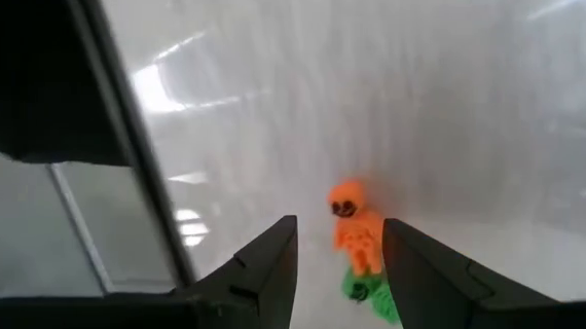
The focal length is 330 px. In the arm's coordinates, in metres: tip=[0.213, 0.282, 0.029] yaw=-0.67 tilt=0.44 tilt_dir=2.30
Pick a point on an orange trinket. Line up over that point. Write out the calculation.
Orange trinket: at (354, 232)
Where the gripper would land: (351, 217)
Offset right in the image ≈ 0.002 m
Offset up in the image ≈ -0.005 m
Image right, in the arm's axes = (cos(yaw), sin(yaw)) = (cos(-0.67), sin(-0.67)) = (0.784, -0.621)
Image up, in the arm's axes = (-sin(yaw), cos(yaw)) = (0.621, 0.784)
Move = offset right × image right + offset up × image up = 0.002 × (0.784, -0.621) + (-0.005) × (0.621, 0.784) = (-0.002, -0.005) m
Goal = tip + move = (0.213, 0.282) + (-0.002, -0.005) = (0.211, 0.277) m
Length of the move = √((-0.002)² + (-0.005)²) = 0.005 m
Lined up before moving (within 0.02 m)? 0.005 < 0.02, so yes
